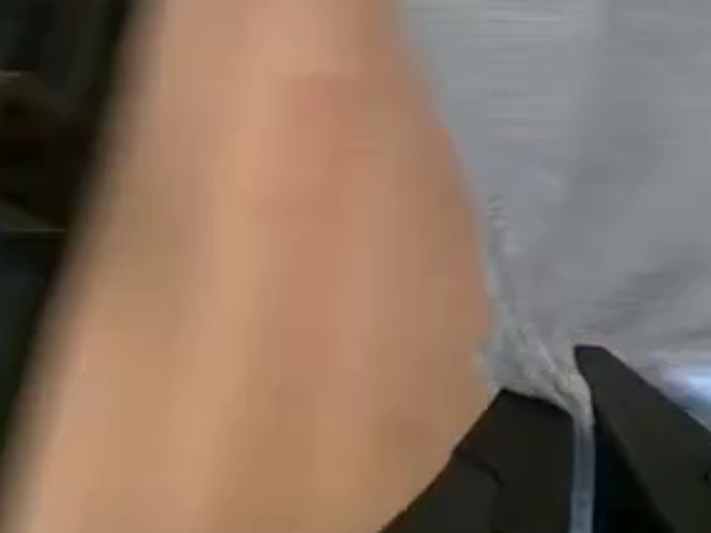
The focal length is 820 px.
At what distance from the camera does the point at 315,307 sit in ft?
0.898

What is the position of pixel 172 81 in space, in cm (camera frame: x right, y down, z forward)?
(-6.6, -6.9, 31.6)

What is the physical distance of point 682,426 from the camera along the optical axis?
0.075 meters

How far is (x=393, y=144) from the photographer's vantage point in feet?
0.937

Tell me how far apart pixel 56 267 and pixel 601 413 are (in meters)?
0.255

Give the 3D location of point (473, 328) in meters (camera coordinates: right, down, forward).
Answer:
(0.039, 0.020, 0.259)

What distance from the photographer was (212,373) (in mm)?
276

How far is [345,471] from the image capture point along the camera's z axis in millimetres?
255

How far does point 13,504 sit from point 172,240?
9.7 centimetres

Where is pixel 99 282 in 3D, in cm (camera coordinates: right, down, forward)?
(-8.6, 0.6, 29.6)

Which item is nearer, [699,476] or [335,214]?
[699,476]

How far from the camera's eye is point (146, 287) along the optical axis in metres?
0.291

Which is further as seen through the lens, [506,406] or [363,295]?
[363,295]

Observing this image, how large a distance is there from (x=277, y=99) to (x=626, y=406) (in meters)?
0.241

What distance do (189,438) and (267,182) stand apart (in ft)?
0.295

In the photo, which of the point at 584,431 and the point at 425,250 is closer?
the point at 584,431

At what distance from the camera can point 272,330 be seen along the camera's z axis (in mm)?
275

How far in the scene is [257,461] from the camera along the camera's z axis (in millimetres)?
263

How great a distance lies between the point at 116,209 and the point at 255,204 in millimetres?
51

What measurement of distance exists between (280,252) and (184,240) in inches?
1.37

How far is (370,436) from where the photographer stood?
0.841 feet
